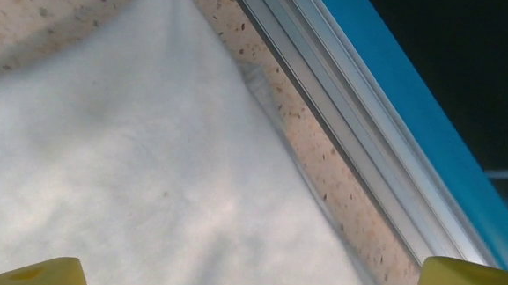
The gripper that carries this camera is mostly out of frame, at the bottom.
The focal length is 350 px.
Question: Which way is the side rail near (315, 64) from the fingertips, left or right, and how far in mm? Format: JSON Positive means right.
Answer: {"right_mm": 34}

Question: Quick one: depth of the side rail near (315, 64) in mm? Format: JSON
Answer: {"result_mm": 178}

